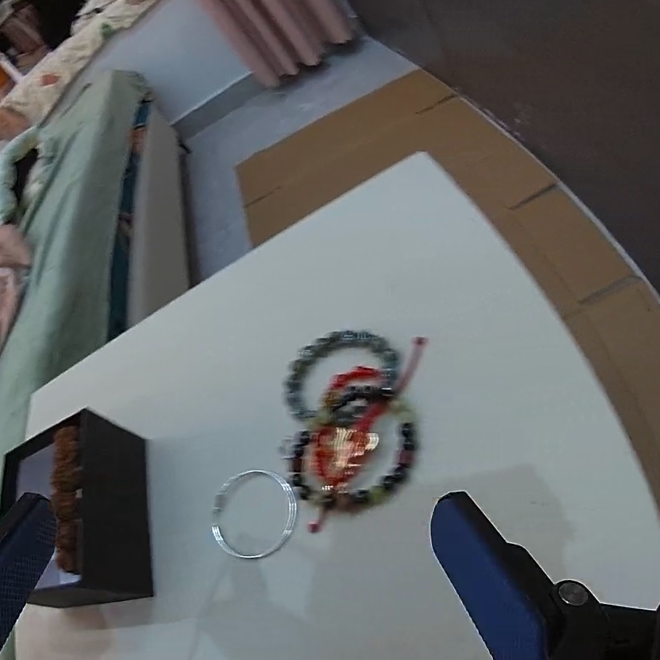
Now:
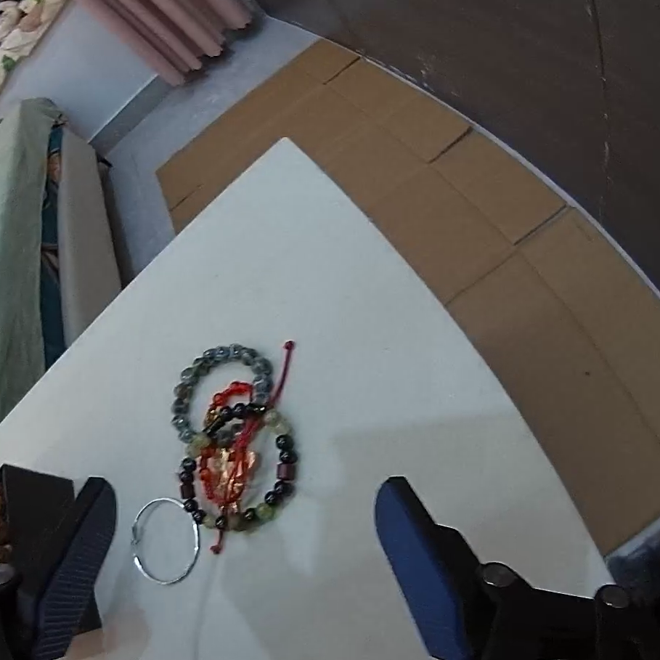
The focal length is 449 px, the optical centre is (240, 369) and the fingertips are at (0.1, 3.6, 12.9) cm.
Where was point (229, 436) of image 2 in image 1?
[348, 417]
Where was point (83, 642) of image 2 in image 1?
[128, 610]
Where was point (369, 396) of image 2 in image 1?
[495, 399]
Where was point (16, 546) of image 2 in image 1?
[85, 494]
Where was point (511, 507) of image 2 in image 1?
[614, 526]
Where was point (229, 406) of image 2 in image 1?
[354, 388]
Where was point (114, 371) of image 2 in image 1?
[217, 338]
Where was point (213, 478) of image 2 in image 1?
[326, 456]
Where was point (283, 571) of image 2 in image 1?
[384, 557]
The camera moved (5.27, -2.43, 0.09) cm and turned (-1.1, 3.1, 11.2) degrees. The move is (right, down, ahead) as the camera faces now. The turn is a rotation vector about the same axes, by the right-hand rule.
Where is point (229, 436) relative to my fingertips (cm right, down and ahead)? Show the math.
In image 1: (348, 417)
Lens distortion: small
With the camera's turn undone = (348, 417) rotated by (1.1, -3.1, -11.2) degrees = (329, 389)
Disparity in x = 329 - 229 = 100 px
Pixels from centre = 329 - 240 = 89 px
Depth = (focal length * move right - pixels from centre * move ahead) / disparity = (449 * 5.27 - 89 * 0.09) / 100 = (2366.23 - 8.01) / 100 = 2358.22 / 100 = 23.6 cm
Right of the camera = (x - centre x) * depth / focal length = (229 - 240) * 23.6 / 449 = -0.6 cm
Down from the camera = (y - centre y) * depth / focal length = (436 - 369) * 23.6 / 449 = 3.5 cm
Offset = (right, down, depth) - fingertips = (-0.6, 3.5, 23.6) - (0.1, 3.6, 12.9) = (-0.7, -0.1, 10.7) cm
Between the fingers? no
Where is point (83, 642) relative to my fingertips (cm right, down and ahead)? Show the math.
In image 1: (128, 610)
Lens distortion: too large to triangulate
Depth ≈ 25.3 cm
Right of the camera ≈ -10.8 cm
Down from the camera ≈ 18.8 cm
Offset = (right, down, depth) - fingertips = (-10.8, 18.8, 25.3) - (0.1, 3.6, 12.9) = (-10.9, 15.2, 12.4) cm
Between the fingers? no
